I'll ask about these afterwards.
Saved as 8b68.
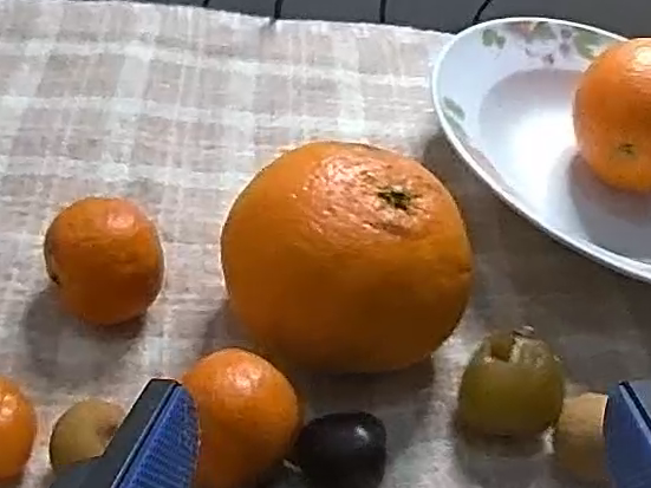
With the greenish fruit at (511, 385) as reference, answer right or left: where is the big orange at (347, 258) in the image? left
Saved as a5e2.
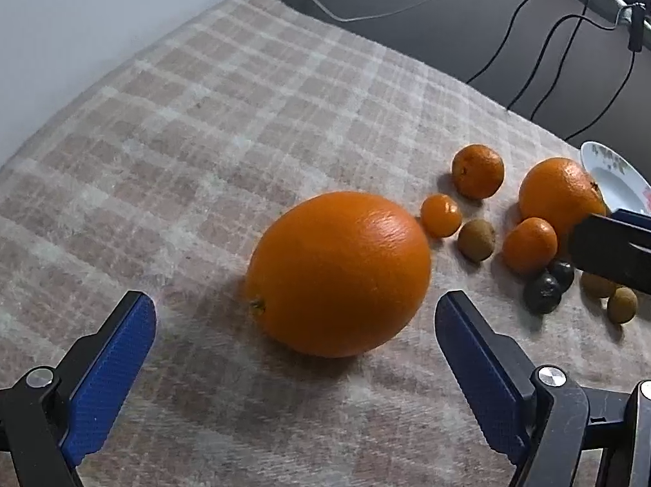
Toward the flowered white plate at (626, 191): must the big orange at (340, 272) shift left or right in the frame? right
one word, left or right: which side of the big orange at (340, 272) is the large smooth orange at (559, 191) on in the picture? right
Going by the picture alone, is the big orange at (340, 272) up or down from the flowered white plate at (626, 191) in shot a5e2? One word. down
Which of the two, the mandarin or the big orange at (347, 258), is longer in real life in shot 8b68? the big orange
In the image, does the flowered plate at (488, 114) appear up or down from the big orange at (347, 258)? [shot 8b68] up
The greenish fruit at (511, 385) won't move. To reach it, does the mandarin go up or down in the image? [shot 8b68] down
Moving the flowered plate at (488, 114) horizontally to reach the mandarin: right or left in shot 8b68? left
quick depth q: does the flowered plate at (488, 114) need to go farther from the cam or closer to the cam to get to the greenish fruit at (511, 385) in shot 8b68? closer
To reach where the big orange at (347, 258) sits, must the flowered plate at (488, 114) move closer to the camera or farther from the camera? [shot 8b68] closer
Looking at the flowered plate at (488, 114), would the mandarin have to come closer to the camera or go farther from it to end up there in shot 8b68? farther
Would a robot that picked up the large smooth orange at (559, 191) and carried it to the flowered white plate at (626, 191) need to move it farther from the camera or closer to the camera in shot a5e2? farther
